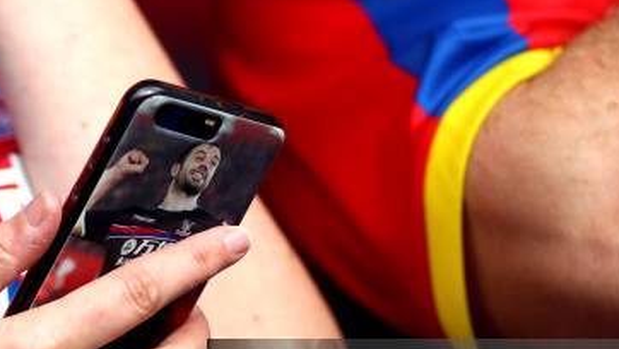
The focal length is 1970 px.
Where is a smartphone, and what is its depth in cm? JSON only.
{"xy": [153, 197], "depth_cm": 71.1}
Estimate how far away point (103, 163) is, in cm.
69.2
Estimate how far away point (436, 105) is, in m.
0.91
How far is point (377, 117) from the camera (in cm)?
93.8
